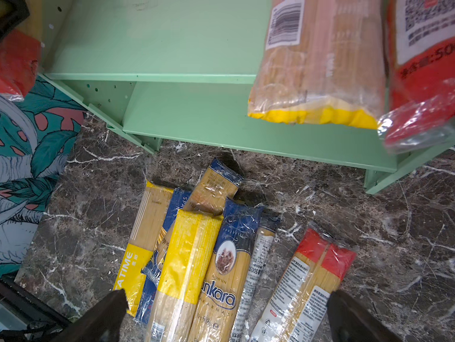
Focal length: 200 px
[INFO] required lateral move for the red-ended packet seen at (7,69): left
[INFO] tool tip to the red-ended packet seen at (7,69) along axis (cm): 21
